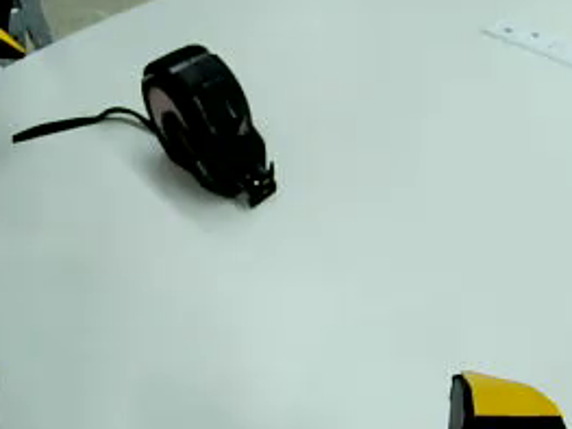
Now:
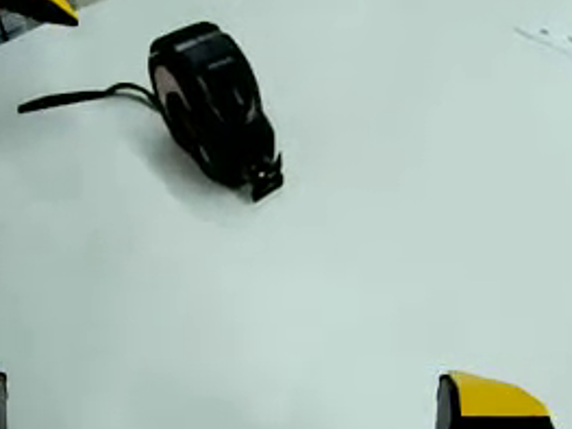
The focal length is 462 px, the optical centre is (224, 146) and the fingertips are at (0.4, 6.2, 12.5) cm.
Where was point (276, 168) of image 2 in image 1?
[269, 176]
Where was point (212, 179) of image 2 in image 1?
[208, 190]
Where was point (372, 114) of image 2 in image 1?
[355, 121]
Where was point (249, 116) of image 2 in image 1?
[240, 129]
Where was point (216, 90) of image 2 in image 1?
[210, 107]
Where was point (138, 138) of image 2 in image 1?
[132, 157]
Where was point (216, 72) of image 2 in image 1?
[209, 91]
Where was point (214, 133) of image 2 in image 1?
[209, 148]
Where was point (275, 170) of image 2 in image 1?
[268, 178]
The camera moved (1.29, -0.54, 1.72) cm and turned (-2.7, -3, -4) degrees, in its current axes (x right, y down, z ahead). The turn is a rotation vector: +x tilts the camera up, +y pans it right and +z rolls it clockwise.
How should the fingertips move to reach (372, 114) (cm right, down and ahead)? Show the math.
Same point in image 1: (355, 121)
Lens distortion: too large to triangulate
Depth by eye ~ 32.2 cm
Right of the camera ~ 10.8 cm
Down from the camera ~ -2.3 cm
Offset = (right, down, depth) - fingertips = (10.8, -2.3, 32.2) - (0.4, 6.2, 12.5) = (10.4, -8.5, 19.7) cm
If I closed now, would that point be between the fingertips? no
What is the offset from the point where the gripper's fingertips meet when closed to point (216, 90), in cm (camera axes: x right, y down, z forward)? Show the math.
Same point in image 1: (210, 107)
Lens distortion: small
Corrected for the turn = (210, 107) rotated by (2.7, 3, 4) degrees = (238, 85)
Disparity in x = 238 - 216 = 22 px
Pixels from centre = 238 - 224 = 14 px
Depth = (focal length * move right - pixels from centre * move ahead) / disparity = (462 * 1.29 - 14 * 1.72) / 22 = (595.98 - 24.08) / 22 = 571.9 / 22 = 26.0 cm
Right of the camera = (x - centre x) * depth / focal length = (216 - 224) * 26.0 / 462 = -0.5 cm
Down from the camera = (y - centre y) * depth / focal length = (90 - 146) * 26.0 / 462 = -3.2 cm
Offset = (right, down, depth) - fingertips = (-0.5, -3.2, 26.0) - (0.4, 6.2, 12.5) = (-0.9, -9.4, 13.5) cm
If I closed now, would that point be between the fingertips? no
